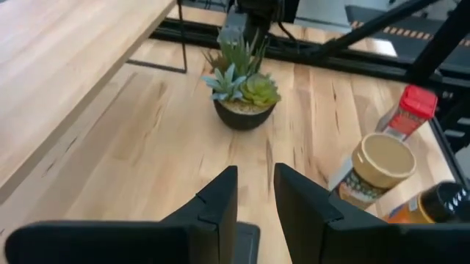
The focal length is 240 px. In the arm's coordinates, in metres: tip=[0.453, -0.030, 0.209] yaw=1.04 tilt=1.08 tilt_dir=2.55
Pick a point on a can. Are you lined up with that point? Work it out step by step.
Can: at (379, 166)
Spot straight below the gripper: below the image
Gap right in the image ≈ 0.149 m
Gap up in the image ≈ 0.080 m
Image right, in the arm's axes = (cos(yaw), sin(yaw)) = (cos(1.04), sin(1.04)) = (0.506, 0.862)
Image up, in the arm's axes = (-sin(yaw), cos(yaw)) = (-0.862, 0.506)
Move = gap right × image right + gap up × image up = 0.149 × (0.506, 0.862) + 0.080 × (-0.862, 0.506) = (0.006, 0.169) m
Target = tip + move = (0.453, -0.030) + (0.006, 0.169) = (0.459, 0.139) m
Distance to move = √(0.006² + 0.169²) = 0.169 m
Lined up (within 0.02 m)? 0.169 ≥ 0.02, so no
